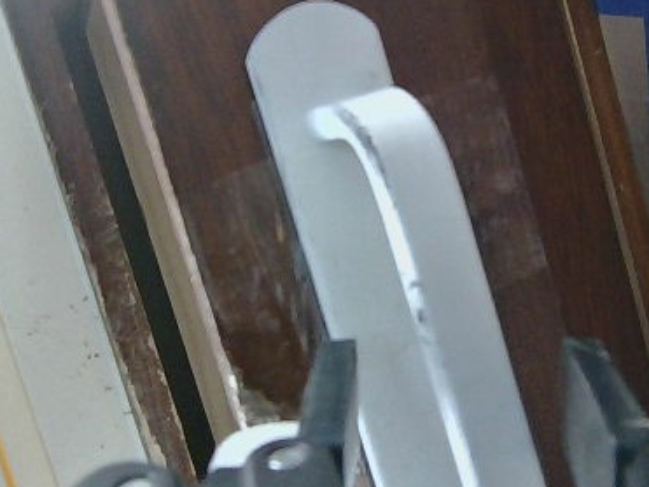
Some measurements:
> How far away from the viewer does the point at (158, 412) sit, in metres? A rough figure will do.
About 0.27 m.
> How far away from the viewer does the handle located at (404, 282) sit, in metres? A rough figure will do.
About 0.14 m.
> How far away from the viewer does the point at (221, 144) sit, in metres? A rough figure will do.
About 0.17 m.
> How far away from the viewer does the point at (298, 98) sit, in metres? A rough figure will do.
About 0.16 m.
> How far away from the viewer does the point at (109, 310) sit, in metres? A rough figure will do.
About 0.26 m.
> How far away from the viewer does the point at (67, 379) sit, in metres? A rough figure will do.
About 0.27 m.
